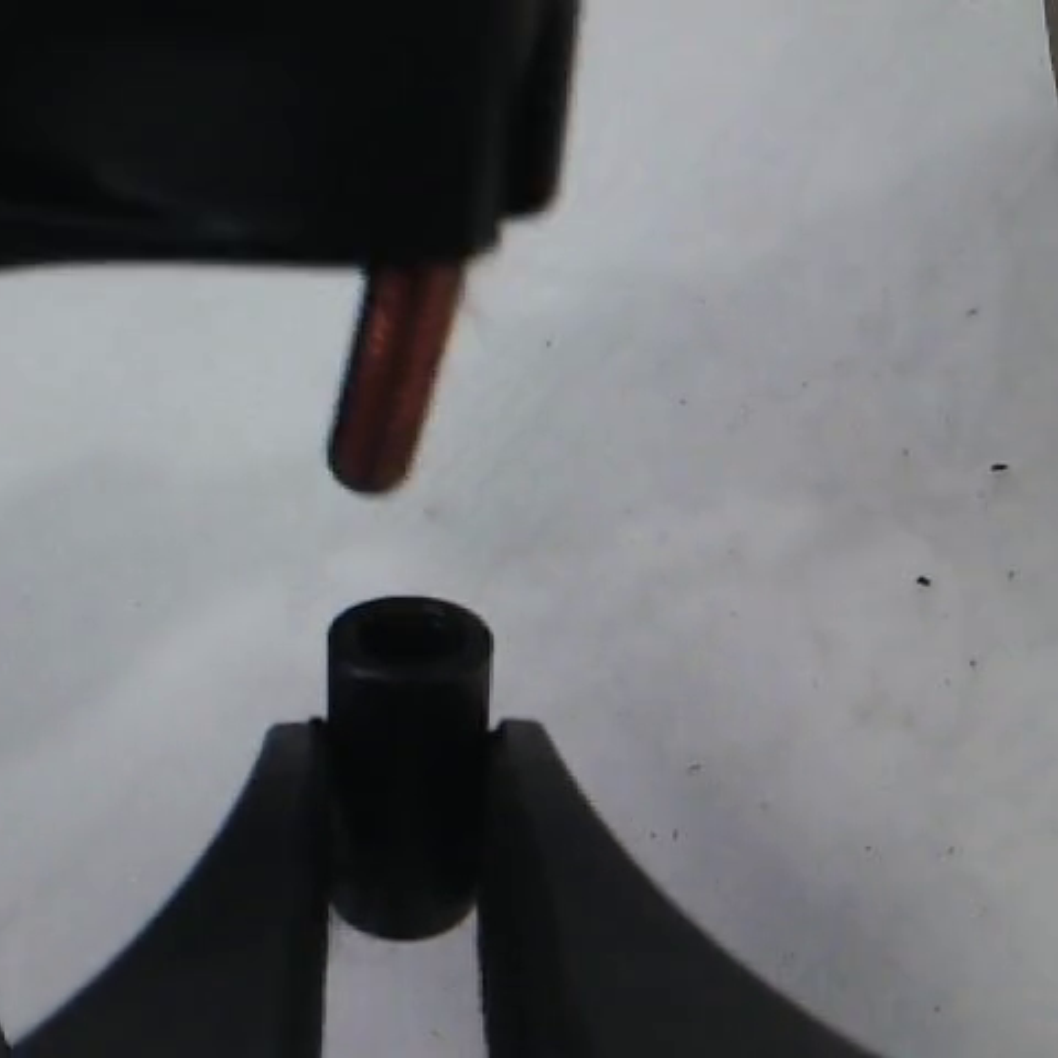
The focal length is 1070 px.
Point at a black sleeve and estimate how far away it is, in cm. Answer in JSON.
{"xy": [411, 770], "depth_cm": 10.7}
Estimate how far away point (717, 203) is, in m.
0.32
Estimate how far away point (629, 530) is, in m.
0.29
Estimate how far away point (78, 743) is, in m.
0.37
